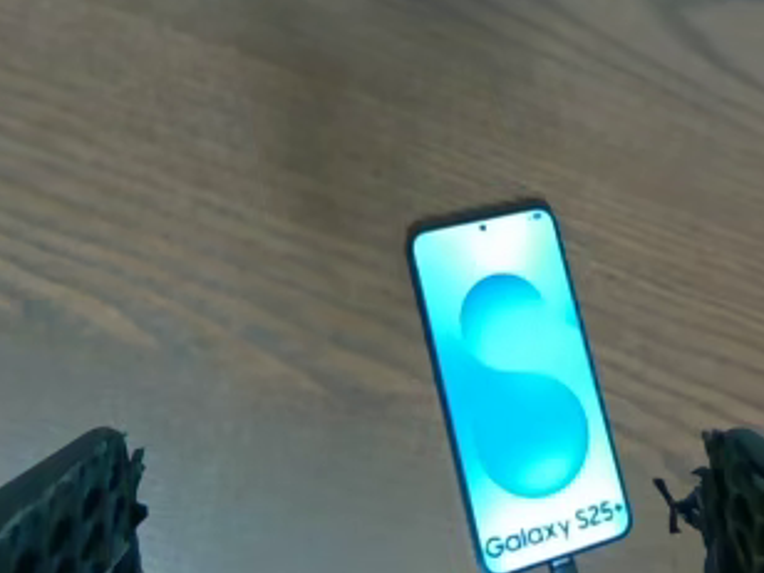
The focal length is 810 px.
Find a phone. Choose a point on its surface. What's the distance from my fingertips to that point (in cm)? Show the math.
Where the fingertips would meet: pixel (404, 476), depth ≈ 9.5 cm
Phone: pixel (487, 256), depth ≈ 37.8 cm
Forward = object depth - fingertip depth = 37.8 - 9.5 = 28.3 cm
Right of the fingertips ≈ 3.6 cm
Down from the fingertips ≈ -0.3 cm
Distance = √(forward² + right² + down²) = √(28.3² + 3.6² + (-0.3)²) = 28.5 cm
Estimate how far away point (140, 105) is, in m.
0.365
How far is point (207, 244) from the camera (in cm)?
35.8
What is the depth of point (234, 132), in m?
0.372
